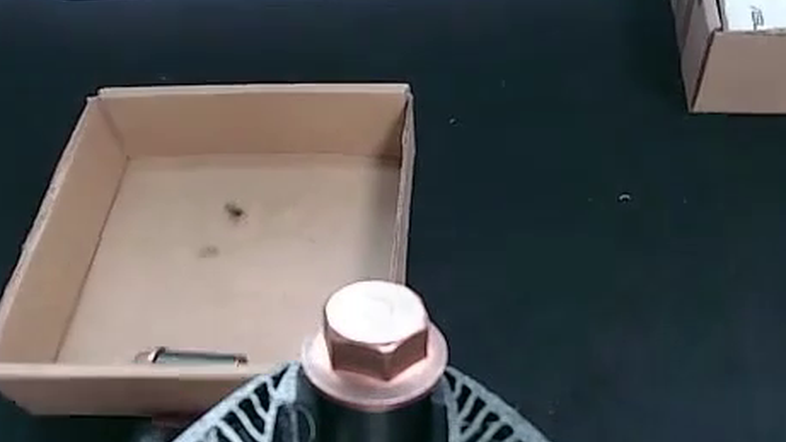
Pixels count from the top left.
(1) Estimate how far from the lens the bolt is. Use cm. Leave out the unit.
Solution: 11.3
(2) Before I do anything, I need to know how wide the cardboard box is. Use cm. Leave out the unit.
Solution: 16.5
